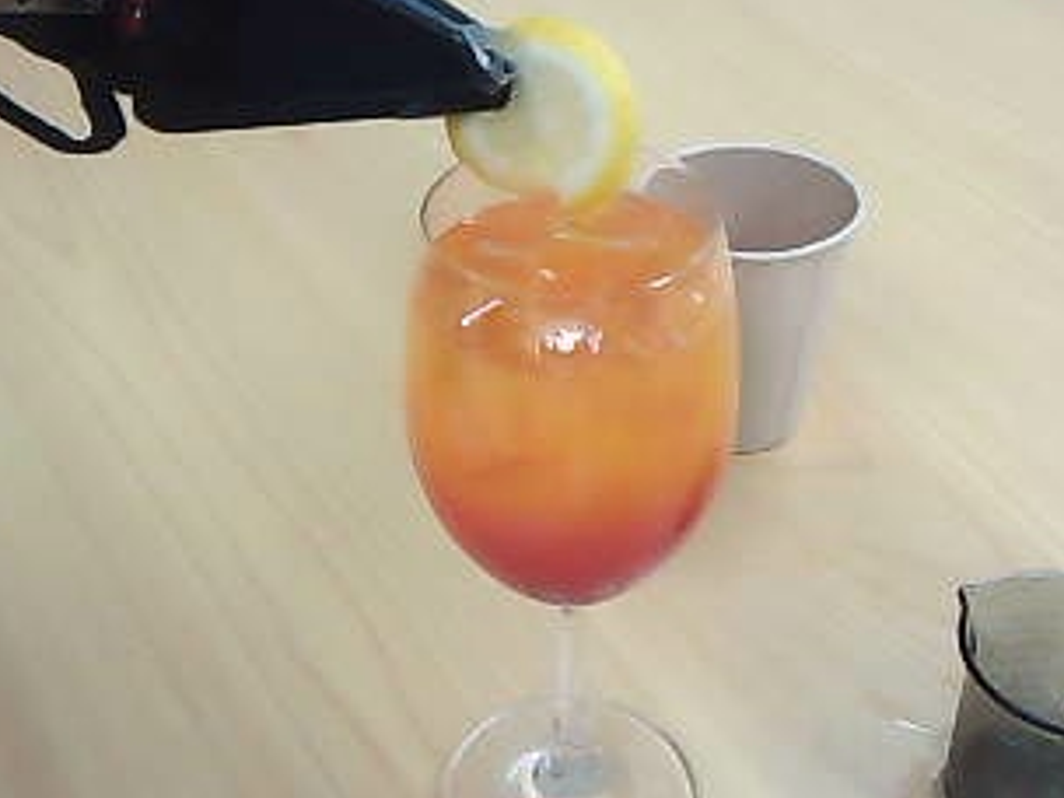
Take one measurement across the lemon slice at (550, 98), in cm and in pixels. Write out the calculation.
Physical size ~ 3.8 cm
Opposite edges: (539, 190), (560, 24)
Apparent size = sqrt((560 - 539)**2 + (190 - 24)**2) = 167 px
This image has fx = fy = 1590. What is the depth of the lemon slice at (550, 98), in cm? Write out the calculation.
Distance from the camera = focal length * physical size / apparent size = 1590 * 3.8 / 167 = 36.2 cm
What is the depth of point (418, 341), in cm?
33.8
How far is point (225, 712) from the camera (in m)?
0.485
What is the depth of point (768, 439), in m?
0.576
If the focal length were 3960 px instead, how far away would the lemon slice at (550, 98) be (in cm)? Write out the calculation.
Distance from the camera = focal length * physical size / apparent size = 3960 * 3.8 / 167 = 90.1 cm
